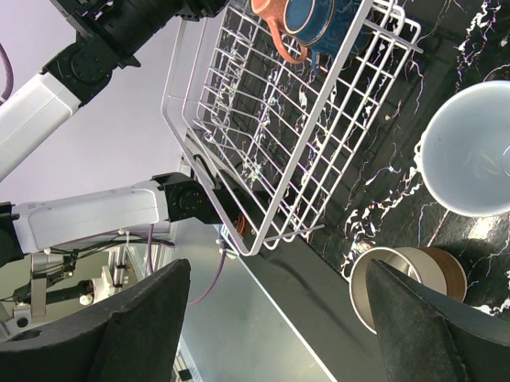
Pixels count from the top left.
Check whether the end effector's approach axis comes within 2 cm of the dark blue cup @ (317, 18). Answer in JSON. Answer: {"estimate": false}
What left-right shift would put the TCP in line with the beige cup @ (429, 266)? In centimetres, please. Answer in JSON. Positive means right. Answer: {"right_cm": 12.6}
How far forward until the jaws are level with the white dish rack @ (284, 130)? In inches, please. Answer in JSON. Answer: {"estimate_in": 14.8}
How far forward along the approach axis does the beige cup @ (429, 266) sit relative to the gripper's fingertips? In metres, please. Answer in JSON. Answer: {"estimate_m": 0.081}
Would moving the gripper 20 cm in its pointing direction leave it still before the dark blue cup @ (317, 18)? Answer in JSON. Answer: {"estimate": true}
